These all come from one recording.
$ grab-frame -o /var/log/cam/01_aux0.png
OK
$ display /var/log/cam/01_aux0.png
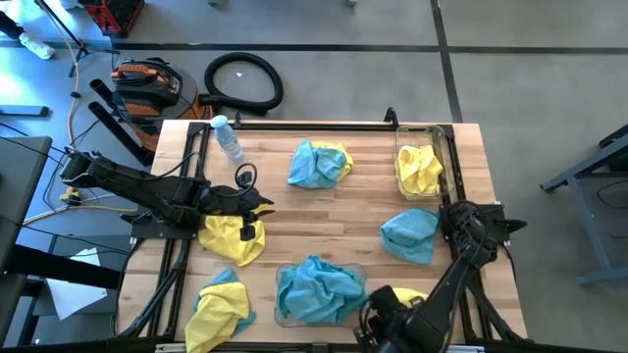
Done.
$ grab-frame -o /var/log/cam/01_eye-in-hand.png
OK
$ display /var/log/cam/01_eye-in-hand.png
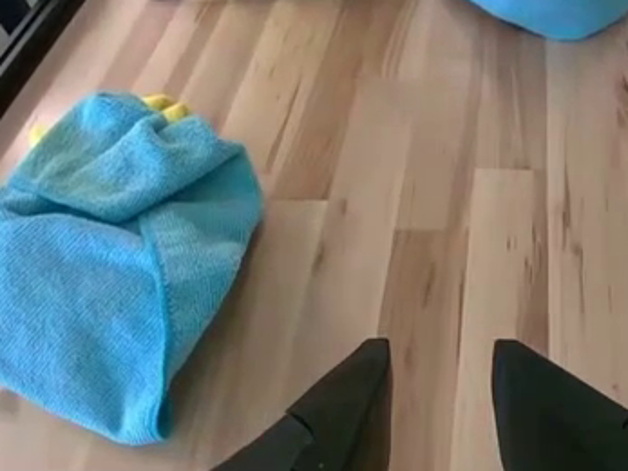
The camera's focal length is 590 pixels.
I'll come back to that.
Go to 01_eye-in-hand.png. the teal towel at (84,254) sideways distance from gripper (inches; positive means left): +6.4
